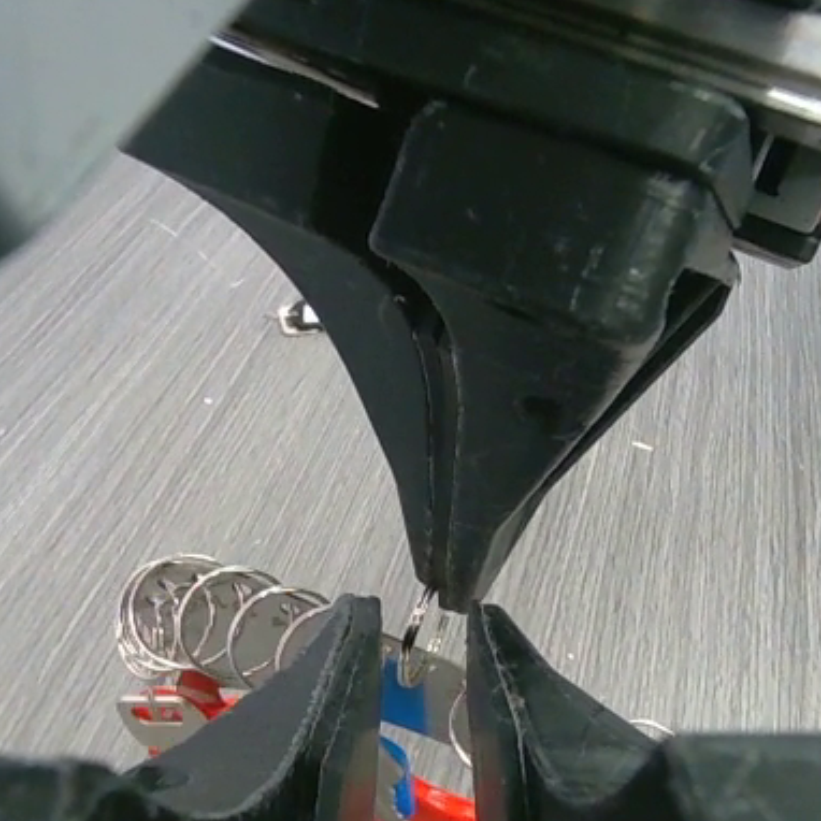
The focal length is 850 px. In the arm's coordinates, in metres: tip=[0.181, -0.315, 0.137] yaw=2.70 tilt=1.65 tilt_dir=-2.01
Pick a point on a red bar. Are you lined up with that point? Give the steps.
Red bar: at (443, 811)
Spot straight below the gripper: (423, 612)
Error right in the picture ≈ 0.000 m
Error up in the picture ≈ 0.003 m
Picture right, in the arm's axes = (cos(yaw), sin(yaw)) = (cos(2.70), sin(2.70)) = (-0.904, 0.427)
Picture up, in the arm's axes = (-sin(yaw), cos(yaw)) = (-0.427, -0.904)
Move = error right × picture right + error up × picture up = 0.000 × (-0.904, 0.427) + 0.003 × (-0.427, -0.904) = (-0.001, -0.003) m
New position = tip + move = (0.181, -0.315) + (-0.001, -0.003) = (0.180, -0.318) m
Distance to move = √((-0.001)² + (-0.003)²) = 0.003 m
Lined up (within 0.02 m)? 0.003 < 0.02, so yes
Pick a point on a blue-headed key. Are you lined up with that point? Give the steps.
Blue-headed key: at (407, 693)
Spot straight below the gripper: (423, 612)
Error right in the picture ≈ -0.005 m
Error up in the picture ≈ 0.001 m
Picture right, in the arm's axes = (cos(yaw), sin(yaw)) = (cos(2.70), sin(2.70)) = (-0.904, 0.427)
Picture up, in the arm's axes = (-sin(yaw), cos(yaw)) = (-0.427, -0.904)
Move = error right × picture right + error up × picture up = -0.005 × (-0.904, 0.427) + 0.001 × (-0.427, -0.904) = (0.004, -0.003) m
New position = tip + move = (0.181, -0.315) + (0.004, -0.003) = (0.185, -0.318) m
Distance to move = √(0.004² + (-0.003)²) = 0.005 m
Lined up (within 0.02 m)? 0.005 < 0.02, so yes
